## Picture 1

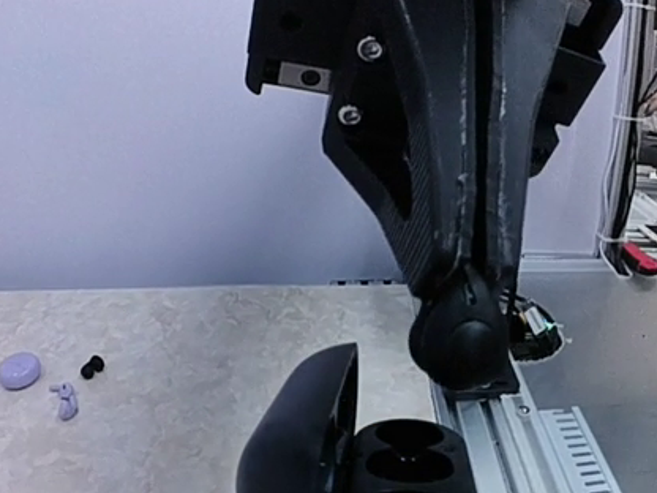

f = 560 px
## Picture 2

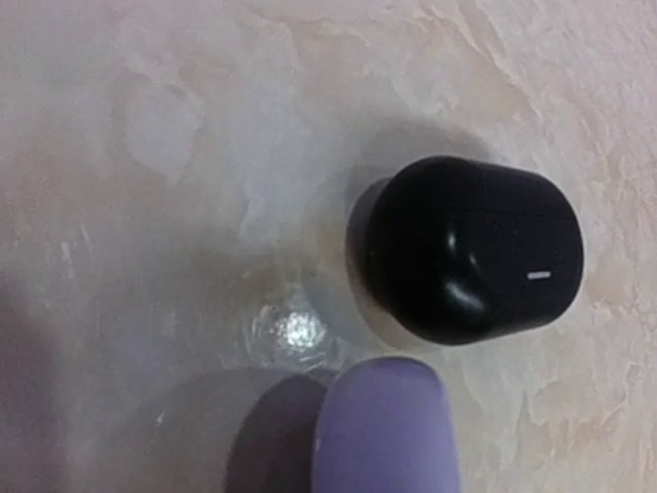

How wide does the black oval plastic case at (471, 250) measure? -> Looks like 0.038 metres.
